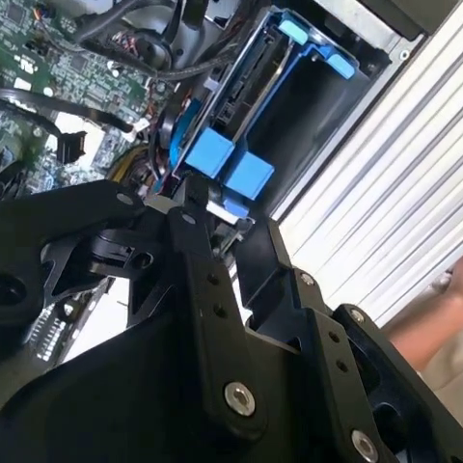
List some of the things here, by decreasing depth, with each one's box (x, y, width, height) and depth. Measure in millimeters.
black cable: [36, 21, 50, 33], 327 mm
black cable: [148, 110, 18, 70], 295 mm
black cable: [162, 0, 22, 46], 261 mm
black cable: [155, 45, 82, 36], 233 mm
black cable: [83, 41, 74, 36], 201 mm

